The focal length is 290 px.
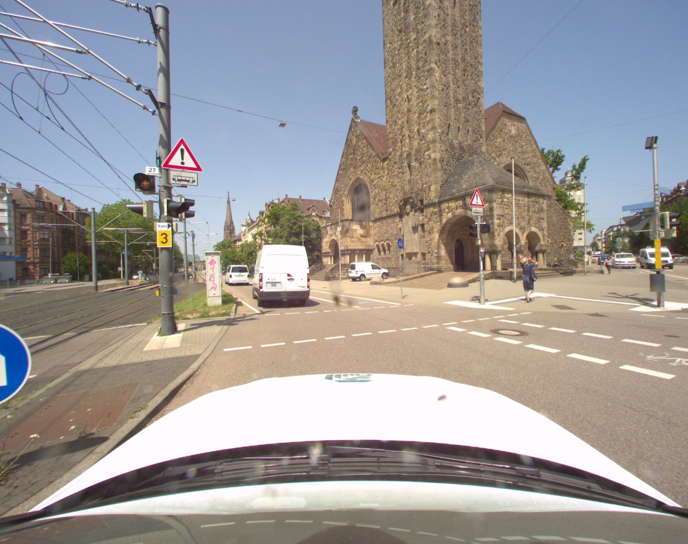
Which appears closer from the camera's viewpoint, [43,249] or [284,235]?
[284,235]

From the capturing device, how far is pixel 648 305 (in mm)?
10338

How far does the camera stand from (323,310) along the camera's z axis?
427 inches

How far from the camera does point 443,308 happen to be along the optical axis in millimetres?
11131

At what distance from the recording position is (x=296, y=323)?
8.17 m

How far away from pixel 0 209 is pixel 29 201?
16.0 ft

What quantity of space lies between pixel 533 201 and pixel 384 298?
1686cm

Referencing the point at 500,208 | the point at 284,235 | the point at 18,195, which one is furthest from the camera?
the point at 18,195

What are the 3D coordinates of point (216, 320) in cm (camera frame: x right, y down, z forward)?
(-378, 141, 866)

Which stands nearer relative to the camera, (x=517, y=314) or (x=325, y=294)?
(x=517, y=314)

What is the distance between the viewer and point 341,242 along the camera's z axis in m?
34.4

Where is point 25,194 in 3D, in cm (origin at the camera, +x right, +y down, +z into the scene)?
(-6848, -1648, 6194)

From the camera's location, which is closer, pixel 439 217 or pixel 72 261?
pixel 439 217

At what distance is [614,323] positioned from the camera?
767 centimetres

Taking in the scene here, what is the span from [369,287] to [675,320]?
15471 millimetres

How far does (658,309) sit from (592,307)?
183 centimetres

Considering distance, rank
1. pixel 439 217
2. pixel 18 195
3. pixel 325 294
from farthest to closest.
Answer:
1. pixel 18 195
2. pixel 439 217
3. pixel 325 294

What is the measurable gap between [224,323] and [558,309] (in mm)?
11103

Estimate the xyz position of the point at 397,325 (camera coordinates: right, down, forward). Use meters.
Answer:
(1.43, 1.41, 7.76)

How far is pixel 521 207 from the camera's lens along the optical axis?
22.2m

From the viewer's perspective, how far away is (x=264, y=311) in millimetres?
10537

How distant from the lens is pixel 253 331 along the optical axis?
7.03 meters

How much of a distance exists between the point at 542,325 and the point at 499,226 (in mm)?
15401
